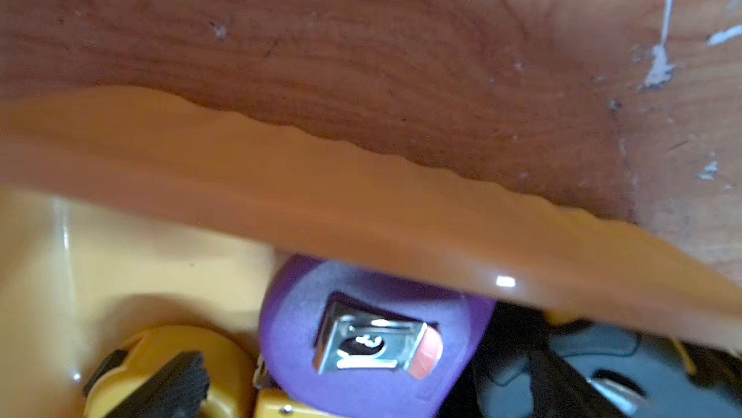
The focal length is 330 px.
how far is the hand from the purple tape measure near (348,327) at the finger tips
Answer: Around 18 millimetres.
